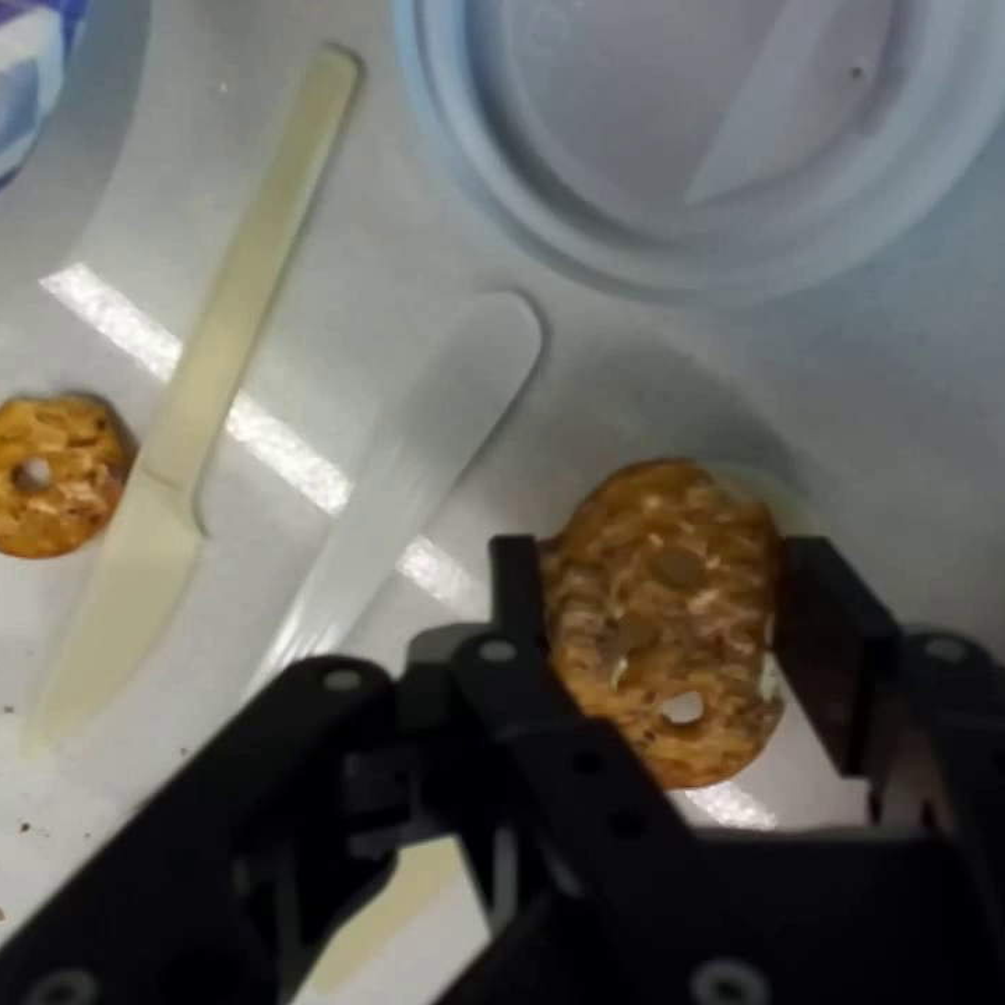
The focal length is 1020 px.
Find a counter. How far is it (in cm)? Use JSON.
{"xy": [966, 405], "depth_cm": 17.9}
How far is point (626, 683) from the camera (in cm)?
16.4
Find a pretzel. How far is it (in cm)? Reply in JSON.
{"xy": [658, 616], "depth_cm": 16.2}
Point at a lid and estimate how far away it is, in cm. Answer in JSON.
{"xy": [727, 265], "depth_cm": 17.1}
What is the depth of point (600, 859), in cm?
8.4
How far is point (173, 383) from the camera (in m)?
0.187
